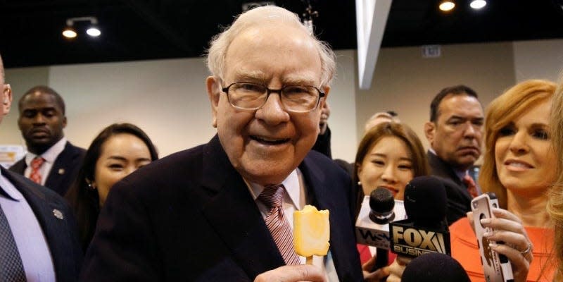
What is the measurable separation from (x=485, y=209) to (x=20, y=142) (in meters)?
7.72

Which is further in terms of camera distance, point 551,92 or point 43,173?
point 43,173

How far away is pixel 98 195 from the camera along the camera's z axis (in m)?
2.55

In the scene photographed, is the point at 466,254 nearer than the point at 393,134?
Yes

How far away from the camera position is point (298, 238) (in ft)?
3.49

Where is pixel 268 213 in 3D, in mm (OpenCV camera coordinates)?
(-38, 211, 1335)

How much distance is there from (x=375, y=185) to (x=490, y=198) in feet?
3.62

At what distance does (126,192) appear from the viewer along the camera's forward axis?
1.20 metres

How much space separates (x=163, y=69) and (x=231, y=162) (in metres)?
6.46

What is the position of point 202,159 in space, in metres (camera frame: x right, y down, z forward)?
(-0.24, 0.06, 1.37)

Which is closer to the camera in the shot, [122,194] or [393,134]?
[122,194]

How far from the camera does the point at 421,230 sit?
1.28 meters

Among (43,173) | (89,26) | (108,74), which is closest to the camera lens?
(43,173)

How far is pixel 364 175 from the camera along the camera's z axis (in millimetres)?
2471

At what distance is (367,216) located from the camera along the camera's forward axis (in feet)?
5.13

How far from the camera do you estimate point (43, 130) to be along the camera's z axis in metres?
3.82

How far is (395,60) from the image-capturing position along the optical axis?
23.0 ft

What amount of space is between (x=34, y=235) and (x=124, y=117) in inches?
237

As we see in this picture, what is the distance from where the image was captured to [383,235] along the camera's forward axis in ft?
4.90

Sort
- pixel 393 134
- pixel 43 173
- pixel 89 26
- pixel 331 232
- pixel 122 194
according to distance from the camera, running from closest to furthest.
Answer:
pixel 122 194
pixel 331 232
pixel 393 134
pixel 43 173
pixel 89 26

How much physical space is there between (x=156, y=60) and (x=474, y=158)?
5594 mm

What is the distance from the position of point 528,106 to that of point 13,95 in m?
7.82

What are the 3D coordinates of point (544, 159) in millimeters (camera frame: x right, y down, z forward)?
(926, 66, 1625)
